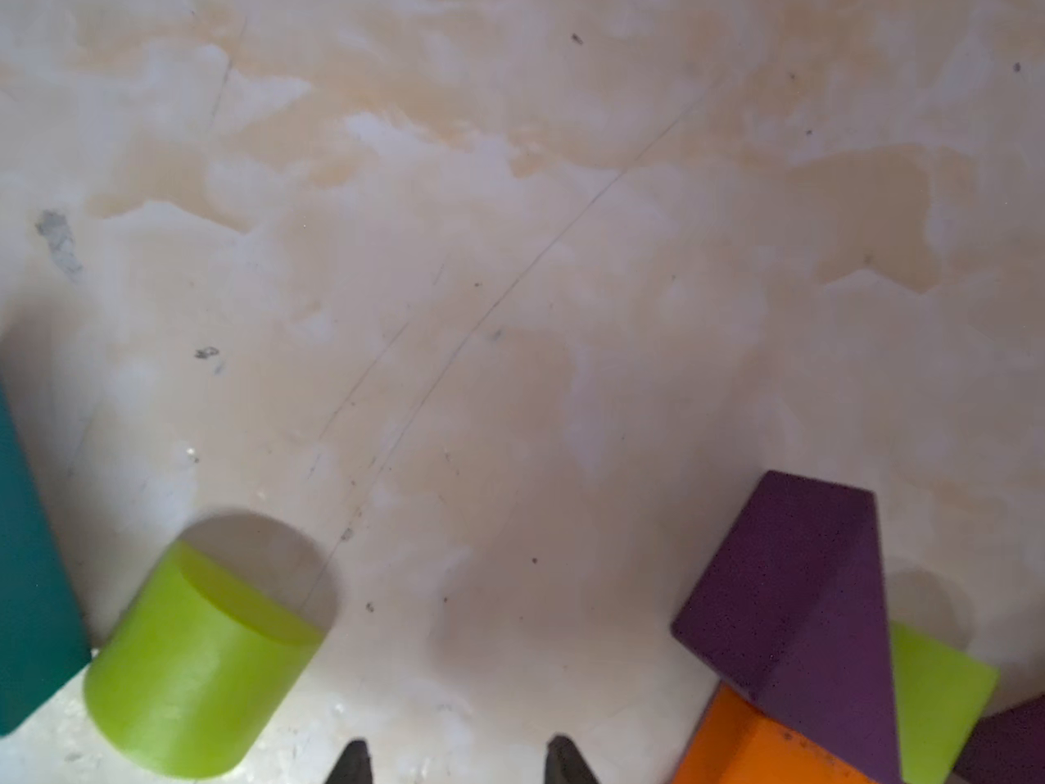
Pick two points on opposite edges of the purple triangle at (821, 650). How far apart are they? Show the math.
Real span ≈ 3.5 cm
Opposite edges: (778, 722), (880, 554)
Span in the image = √((880 - 778)² + (722 - 554)²) = 197 px
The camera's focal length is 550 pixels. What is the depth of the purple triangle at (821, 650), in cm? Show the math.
Distance = focal length × real span / span in the image = 550 × 3.5 / 197 = 9.8 cm
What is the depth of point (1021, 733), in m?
0.137
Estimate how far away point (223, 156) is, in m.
0.105
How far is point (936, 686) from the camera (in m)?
0.123
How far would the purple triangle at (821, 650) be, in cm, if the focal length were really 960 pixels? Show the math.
Distance = focal length × real span / span in the image = 960 × 3.5 / 197 = 17.1 cm
